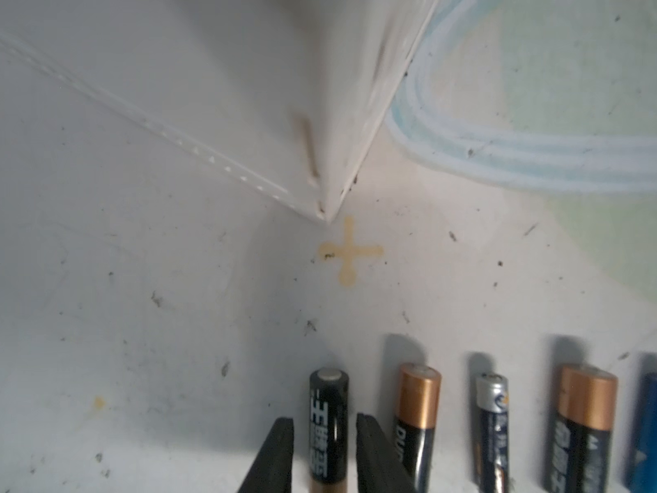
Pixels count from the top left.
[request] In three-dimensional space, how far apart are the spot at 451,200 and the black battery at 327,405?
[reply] They're about 80 mm apart.
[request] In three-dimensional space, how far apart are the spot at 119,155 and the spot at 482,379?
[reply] They're about 155 mm apart.
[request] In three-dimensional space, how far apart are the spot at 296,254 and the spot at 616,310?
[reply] They're about 118 mm apart.
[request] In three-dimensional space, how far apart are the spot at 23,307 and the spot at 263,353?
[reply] They're about 97 mm apart.
